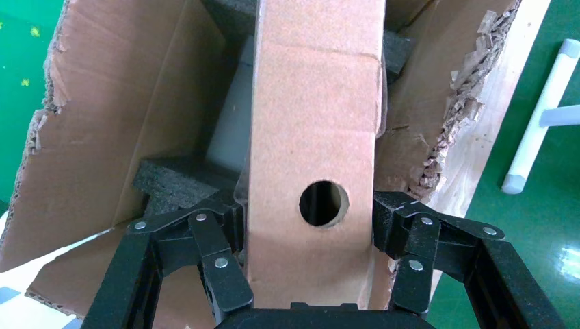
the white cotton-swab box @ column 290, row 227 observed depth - not in frame
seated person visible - N
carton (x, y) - column 102, row 123
